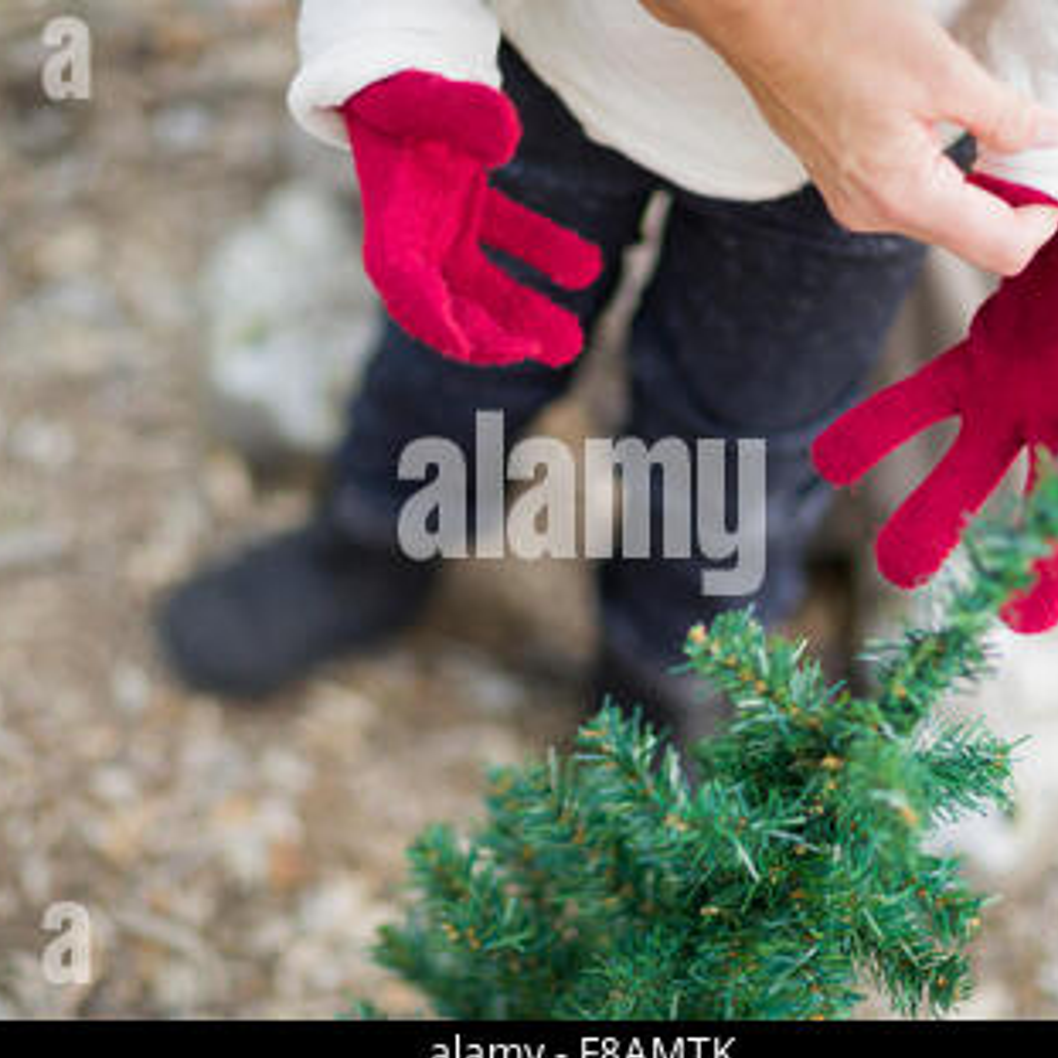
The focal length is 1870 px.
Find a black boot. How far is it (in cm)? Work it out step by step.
Location: (290, 610)
Edge pixels: (164, 651), (437, 566)
Apparent size = sqrt((437 - 164)**2 + (651 - 566)**2) = 286 px
True size ~ 14.7 cm
Distance from the camera = focal length * true size / apparent size = 1870 * 14.7 / 286 = 96.1 cm
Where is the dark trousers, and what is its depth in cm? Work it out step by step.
Location: (692, 358)
Edge pixels: (338, 454), (910, 284)
Apparent size = sqrt((910 - 338)**2 + (454 - 284)**2) = 597 px
True size ~ 23.4 cm
Distance from the camera = focal length * true size / apparent size = 1870 * 23.4 / 597 = 73.3 cm
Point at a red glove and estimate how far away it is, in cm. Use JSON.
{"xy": [1039, 403], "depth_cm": 57.0}
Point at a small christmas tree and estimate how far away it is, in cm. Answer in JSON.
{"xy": [739, 838], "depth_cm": 53.6}
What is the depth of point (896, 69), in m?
0.541
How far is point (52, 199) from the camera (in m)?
1.132
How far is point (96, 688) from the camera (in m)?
0.946
